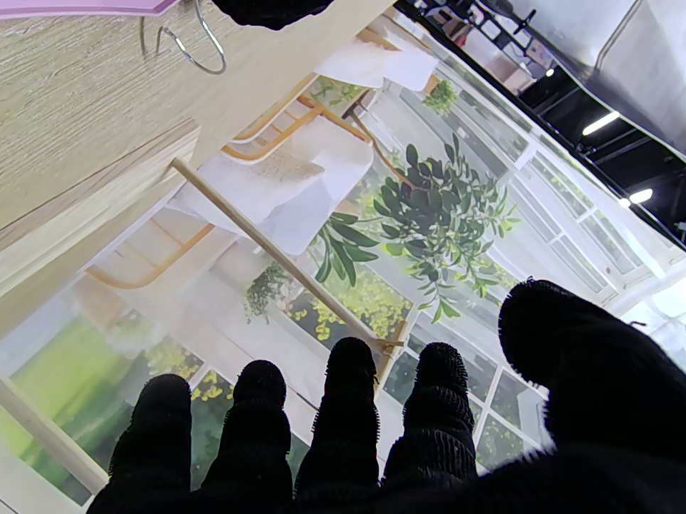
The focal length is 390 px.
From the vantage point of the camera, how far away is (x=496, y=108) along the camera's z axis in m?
0.93

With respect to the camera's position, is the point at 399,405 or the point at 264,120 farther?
the point at 264,120

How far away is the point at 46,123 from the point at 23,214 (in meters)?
0.10

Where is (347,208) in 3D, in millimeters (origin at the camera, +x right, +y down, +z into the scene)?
(9, -94, 752)

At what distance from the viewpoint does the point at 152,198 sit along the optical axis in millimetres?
504

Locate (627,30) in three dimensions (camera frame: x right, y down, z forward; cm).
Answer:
(102.2, -81.6, 140.4)

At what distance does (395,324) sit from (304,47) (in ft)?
1.56

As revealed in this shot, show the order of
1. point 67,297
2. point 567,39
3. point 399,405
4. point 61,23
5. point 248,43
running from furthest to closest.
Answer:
1. point 567,39
2. point 399,405
3. point 67,297
4. point 248,43
5. point 61,23

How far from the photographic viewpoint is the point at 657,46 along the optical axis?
1446 millimetres

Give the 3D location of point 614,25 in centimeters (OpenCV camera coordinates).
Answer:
(96.4, -82.4, 138.8)

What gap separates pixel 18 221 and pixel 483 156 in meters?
0.82

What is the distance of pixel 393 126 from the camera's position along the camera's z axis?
32.28 inches

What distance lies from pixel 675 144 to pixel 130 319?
1746mm

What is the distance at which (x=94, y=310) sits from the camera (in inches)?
21.38

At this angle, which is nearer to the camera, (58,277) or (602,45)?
(58,277)

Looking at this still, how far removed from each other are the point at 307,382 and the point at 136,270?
30.8 cm

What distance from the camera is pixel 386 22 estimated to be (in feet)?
2.90

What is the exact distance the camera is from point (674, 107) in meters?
1.42

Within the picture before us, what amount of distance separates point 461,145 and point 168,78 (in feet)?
2.19

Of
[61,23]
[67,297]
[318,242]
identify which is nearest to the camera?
[61,23]

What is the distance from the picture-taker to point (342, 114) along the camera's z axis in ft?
2.59

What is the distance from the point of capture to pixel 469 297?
30.06 inches

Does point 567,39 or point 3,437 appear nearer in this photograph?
point 3,437
